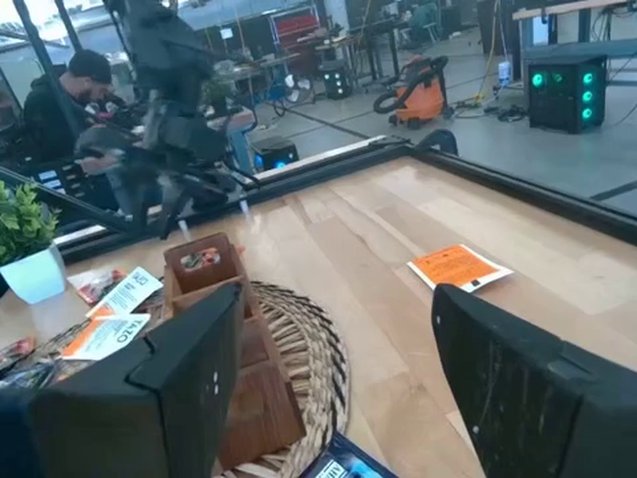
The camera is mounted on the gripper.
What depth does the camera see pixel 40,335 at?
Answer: It's about 50.0 cm away.
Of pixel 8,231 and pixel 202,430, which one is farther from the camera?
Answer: It's pixel 8,231.
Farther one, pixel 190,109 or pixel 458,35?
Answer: I'd go with pixel 458,35.
